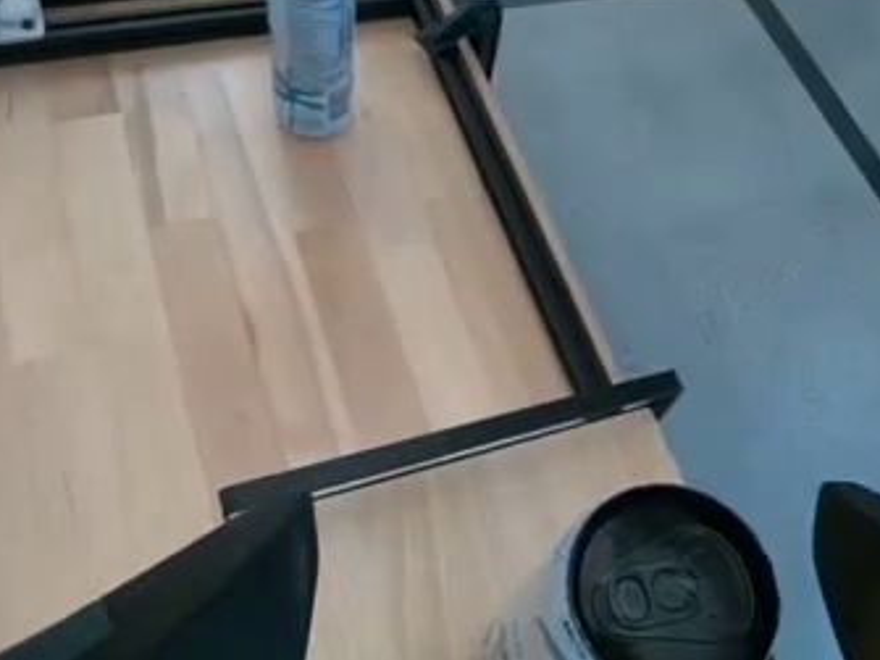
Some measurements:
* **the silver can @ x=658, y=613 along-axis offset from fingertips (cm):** 8
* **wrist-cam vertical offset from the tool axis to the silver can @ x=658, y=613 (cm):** 7 down
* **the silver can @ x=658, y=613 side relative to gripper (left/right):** right
